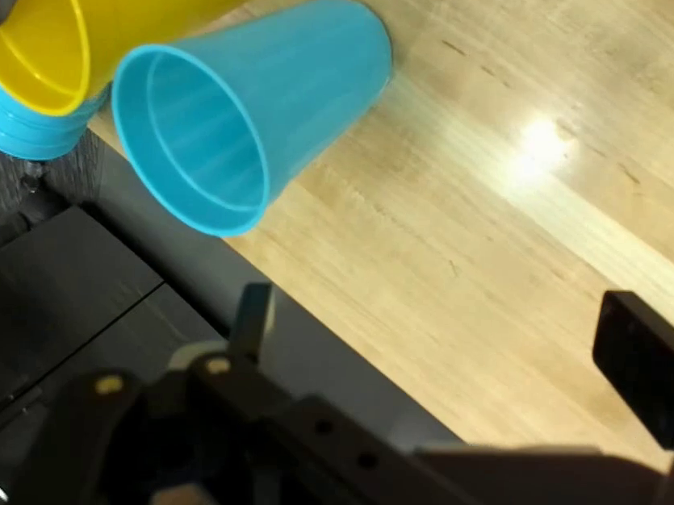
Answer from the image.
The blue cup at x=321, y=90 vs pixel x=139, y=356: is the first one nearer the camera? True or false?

True

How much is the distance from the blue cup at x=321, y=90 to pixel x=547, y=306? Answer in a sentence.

The direct distance between the blue cup at x=321, y=90 and pixel x=547, y=306 works out to 17.4 centimetres.

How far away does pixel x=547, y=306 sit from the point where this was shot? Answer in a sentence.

Looking through the camera, pixel x=547, y=306 is about 31.5 centimetres away.

